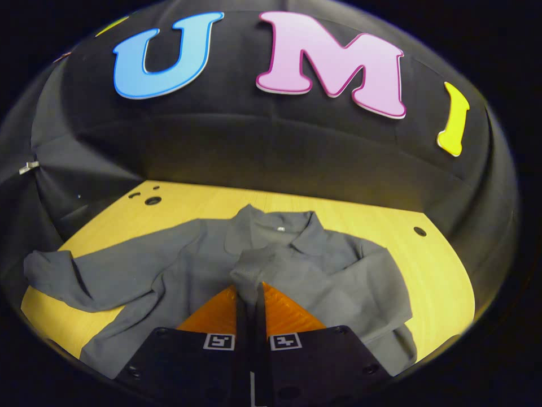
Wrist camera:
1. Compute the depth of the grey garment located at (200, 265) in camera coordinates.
0.276m
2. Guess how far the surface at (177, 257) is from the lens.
0.274m
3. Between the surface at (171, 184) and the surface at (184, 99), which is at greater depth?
the surface at (171, 184)
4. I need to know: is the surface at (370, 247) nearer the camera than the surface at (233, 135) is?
yes
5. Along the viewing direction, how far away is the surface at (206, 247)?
0.321m
